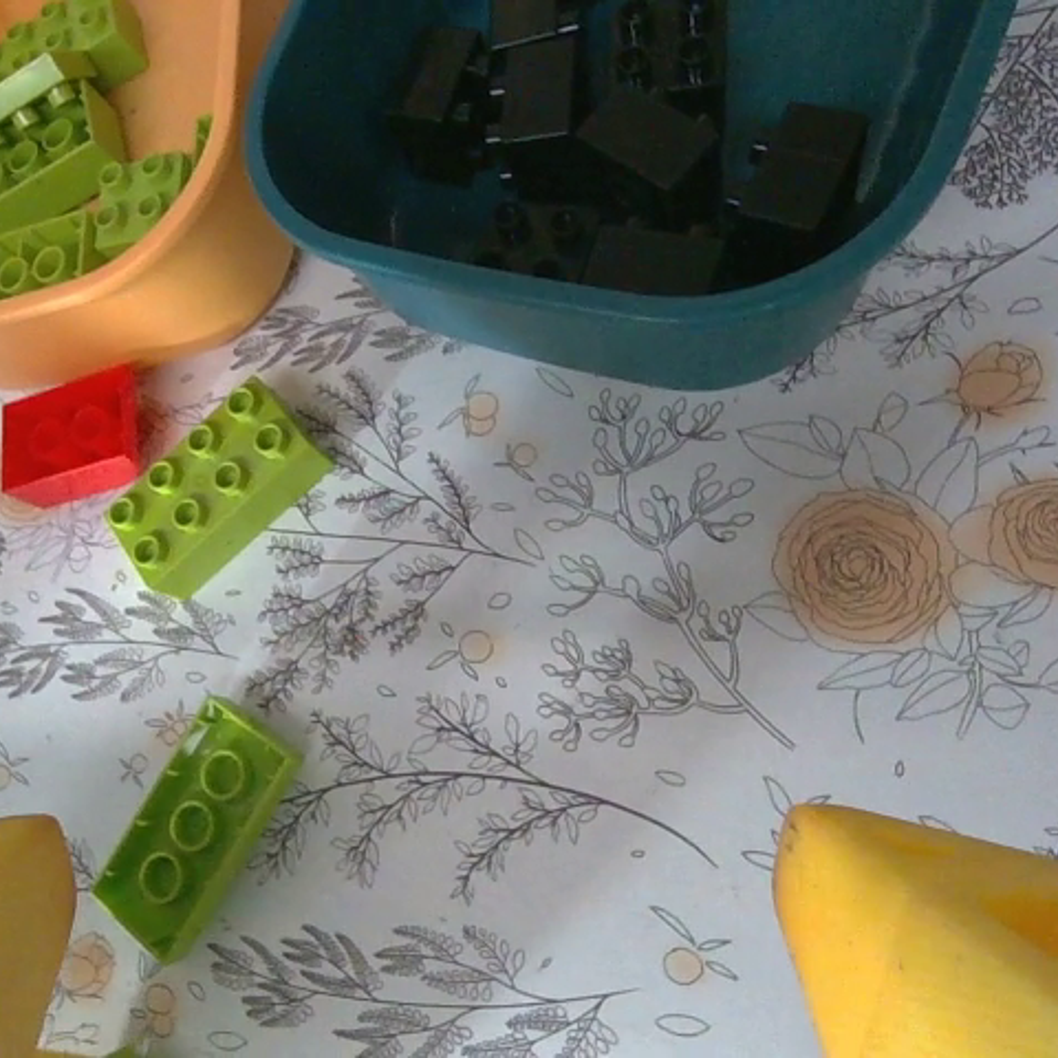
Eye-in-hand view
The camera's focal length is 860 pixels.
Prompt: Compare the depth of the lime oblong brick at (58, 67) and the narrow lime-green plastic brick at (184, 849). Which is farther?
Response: The lime oblong brick is the more distant one.

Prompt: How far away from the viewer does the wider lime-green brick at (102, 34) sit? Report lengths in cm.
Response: I'd estimate 31.2 cm.

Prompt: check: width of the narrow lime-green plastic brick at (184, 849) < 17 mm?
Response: no

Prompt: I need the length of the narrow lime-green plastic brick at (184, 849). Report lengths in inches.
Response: Looks like 2.6 in.

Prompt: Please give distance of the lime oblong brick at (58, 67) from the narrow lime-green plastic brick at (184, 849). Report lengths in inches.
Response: The distance is about 10.2 in.

